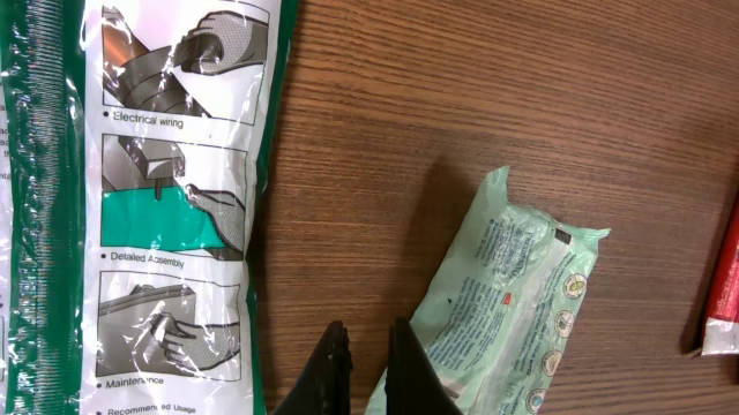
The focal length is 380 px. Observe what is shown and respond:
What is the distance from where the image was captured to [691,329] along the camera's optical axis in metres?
0.239

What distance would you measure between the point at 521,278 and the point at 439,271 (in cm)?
3.5

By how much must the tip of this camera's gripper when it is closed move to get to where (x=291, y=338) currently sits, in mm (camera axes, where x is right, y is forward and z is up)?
(-33, 66, -22)

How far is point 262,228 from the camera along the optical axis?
15.1 cm

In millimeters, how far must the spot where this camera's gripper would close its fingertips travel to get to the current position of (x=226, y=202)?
67

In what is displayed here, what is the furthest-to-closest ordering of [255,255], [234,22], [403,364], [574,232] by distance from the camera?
[574,232]
[255,255]
[234,22]
[403,364]

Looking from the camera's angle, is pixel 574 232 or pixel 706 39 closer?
pixel 574 232

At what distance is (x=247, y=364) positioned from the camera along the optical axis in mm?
140

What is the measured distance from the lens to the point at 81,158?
0.121m

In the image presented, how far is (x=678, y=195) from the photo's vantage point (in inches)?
8.54

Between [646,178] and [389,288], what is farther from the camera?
[646,178]

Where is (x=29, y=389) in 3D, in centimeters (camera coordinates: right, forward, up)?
(-11.4, 12.5, -6.1)

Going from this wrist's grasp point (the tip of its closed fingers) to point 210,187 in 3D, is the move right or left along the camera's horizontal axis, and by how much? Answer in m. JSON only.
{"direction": "left", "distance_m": 0.053}

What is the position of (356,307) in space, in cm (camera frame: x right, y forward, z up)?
(-0.6, 16.8, -4.4)

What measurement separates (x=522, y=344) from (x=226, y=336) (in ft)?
0.415

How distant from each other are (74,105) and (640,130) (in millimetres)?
254

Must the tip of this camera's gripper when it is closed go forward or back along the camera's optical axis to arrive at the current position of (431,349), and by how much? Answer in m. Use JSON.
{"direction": "forward", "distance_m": 0.061}

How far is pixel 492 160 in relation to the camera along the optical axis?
17.7 centimetres

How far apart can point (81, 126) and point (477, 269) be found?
14.9 cm

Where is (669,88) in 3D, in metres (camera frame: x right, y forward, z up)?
(0.163, 0.202, 0.066)

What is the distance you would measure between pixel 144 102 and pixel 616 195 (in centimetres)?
22.5

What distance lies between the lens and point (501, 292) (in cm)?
15.5

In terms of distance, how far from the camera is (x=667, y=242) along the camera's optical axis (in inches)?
8.67

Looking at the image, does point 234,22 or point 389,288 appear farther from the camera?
point 389,288

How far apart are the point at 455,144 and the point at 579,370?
155 millimetres

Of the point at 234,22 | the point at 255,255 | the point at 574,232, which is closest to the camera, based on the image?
the point at 234,22

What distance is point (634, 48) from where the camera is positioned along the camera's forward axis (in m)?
0.191
